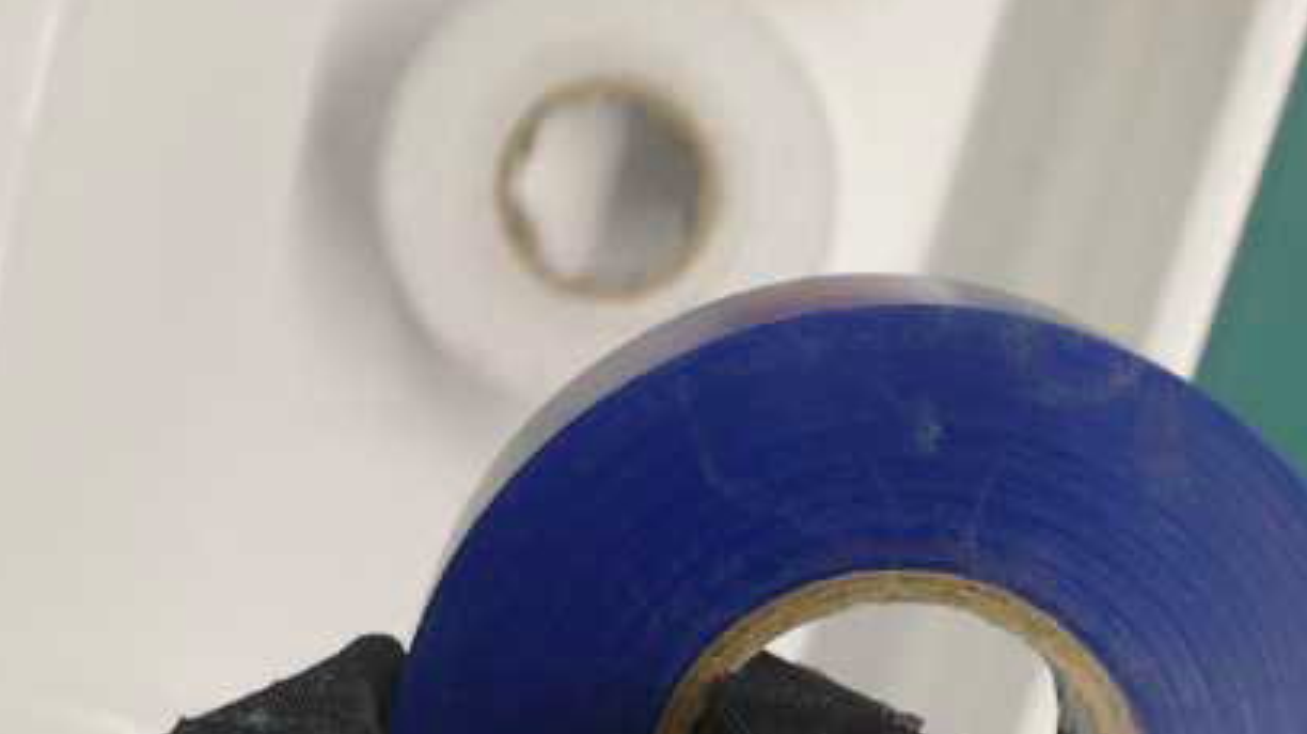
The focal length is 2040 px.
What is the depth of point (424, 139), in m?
0.343
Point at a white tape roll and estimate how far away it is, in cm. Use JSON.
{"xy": [603, 165], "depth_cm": 34.8}
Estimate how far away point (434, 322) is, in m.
0.349
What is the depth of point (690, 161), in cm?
34.6
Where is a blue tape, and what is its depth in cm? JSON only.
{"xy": [818, 431], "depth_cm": 13.7}
